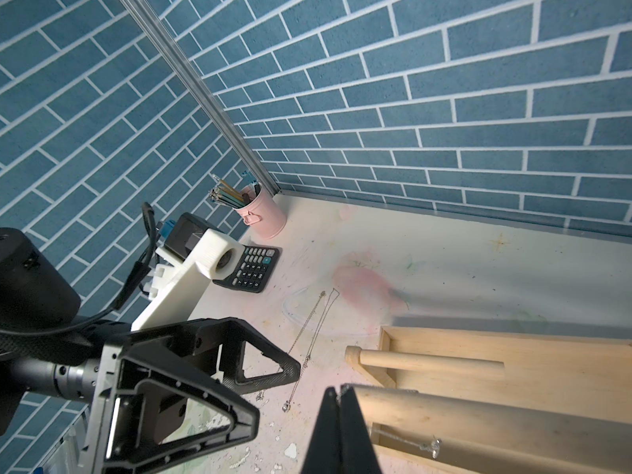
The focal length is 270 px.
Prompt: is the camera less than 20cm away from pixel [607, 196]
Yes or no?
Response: no

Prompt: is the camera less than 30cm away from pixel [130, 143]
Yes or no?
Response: no

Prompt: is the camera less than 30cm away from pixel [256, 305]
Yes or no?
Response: no

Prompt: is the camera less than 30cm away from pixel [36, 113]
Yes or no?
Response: no

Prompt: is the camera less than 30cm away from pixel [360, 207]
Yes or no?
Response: no

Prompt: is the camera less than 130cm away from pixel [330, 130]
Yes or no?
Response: yes

